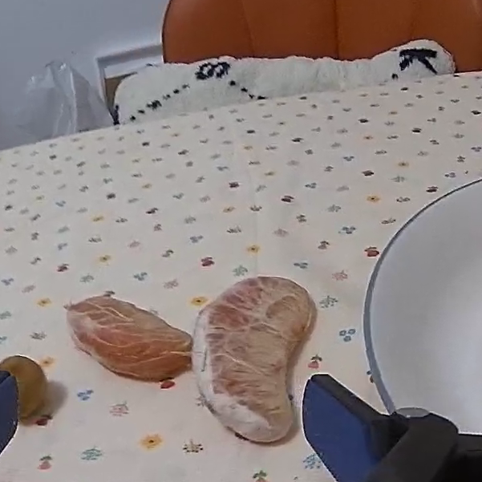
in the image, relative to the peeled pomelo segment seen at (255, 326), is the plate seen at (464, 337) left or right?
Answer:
Right
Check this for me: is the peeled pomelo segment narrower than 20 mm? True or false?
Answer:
False
